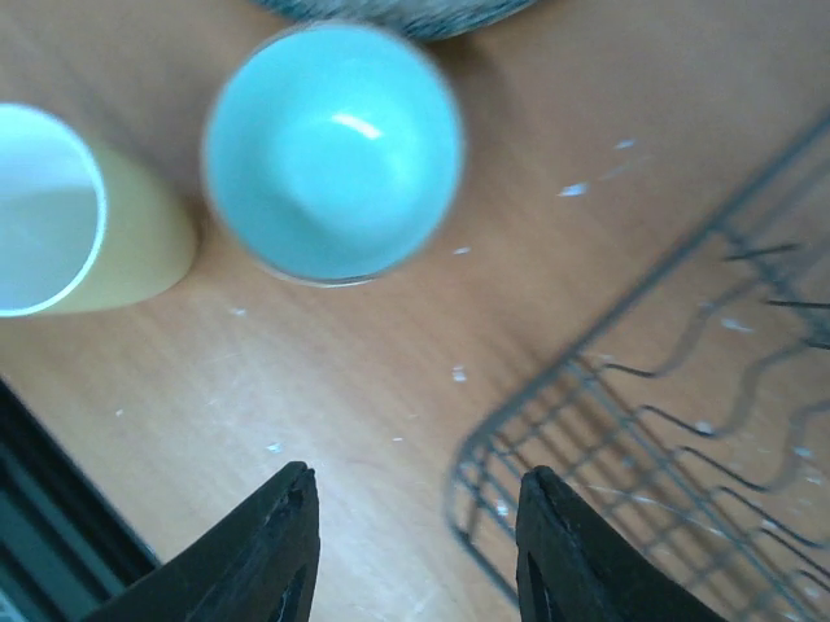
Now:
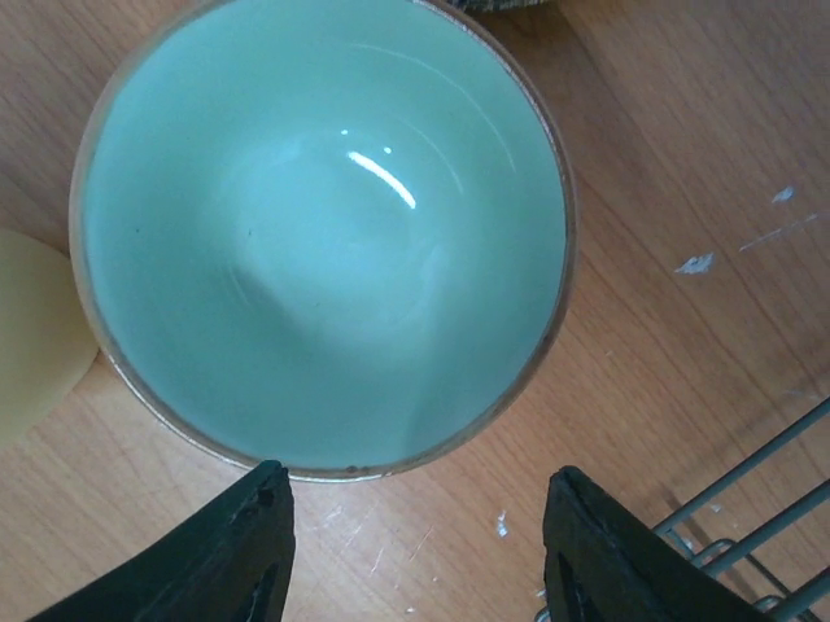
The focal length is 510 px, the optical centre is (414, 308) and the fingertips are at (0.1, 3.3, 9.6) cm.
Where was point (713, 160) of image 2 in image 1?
[577, 124]
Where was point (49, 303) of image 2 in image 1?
[172, 221]
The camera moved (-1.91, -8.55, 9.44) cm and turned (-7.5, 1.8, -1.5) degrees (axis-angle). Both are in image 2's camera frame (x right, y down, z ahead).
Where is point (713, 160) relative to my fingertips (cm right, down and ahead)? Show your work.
In image 1: (577, 124)
Lens distortion: small
With the camera's turn undone = (577, 124) rotated by (7.5, -1.8, 1.5) degrees = (574, 51)
Disparity in x = 574 − 713 = -139 px
Pixels from centre = 574 − 414 = 160 px
Depth = (focal length × move right − pixels from centre × move ahead) / disparity = (510 × (-1.91) − 160 × 9.44) / (-139) = (-974.1 − 1510.4) / (-139) = -2484.5 / (-139) = 17.9 cm
Right of the camera ≈ 10.7 cm
Down from the camera ≈ -5.3 cm
Offset = (right, down, depth) − fingertips = (10.7, -5.3, 17.9) − (0.1, 3.3, 9.6) = (10.6, -8.6, 8.3) cm
Would closing now pinch that exact spot? no
